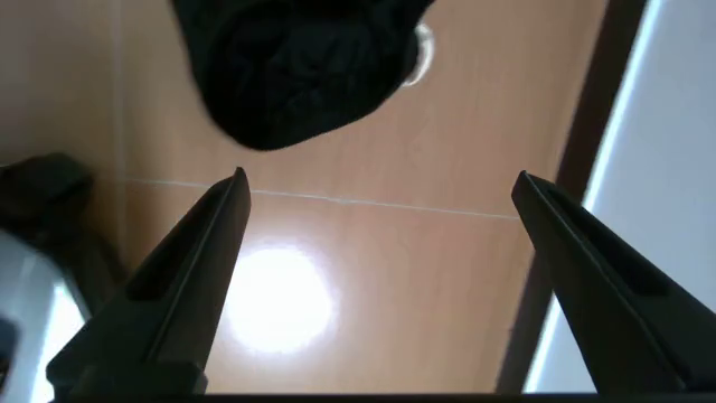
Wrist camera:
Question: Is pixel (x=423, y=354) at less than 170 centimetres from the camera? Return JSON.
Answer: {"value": true}

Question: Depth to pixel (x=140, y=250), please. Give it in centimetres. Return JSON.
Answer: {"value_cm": 66.6}

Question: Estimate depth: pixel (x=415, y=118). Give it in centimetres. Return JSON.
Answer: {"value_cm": 67.7}

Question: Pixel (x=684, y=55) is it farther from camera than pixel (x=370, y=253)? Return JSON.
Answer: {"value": false}

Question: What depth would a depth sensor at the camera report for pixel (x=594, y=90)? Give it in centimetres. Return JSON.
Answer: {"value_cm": 65.3}

